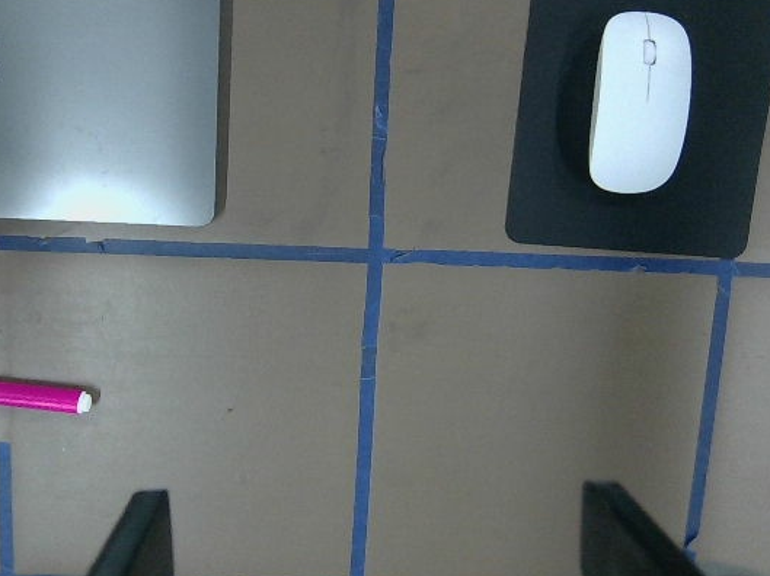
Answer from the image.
how far from the mouse are the gripper tips right now
Use centimetres. Reply in plain English. Answer: Right now, the mouse is 34.7 centimeters from the gripper tips.
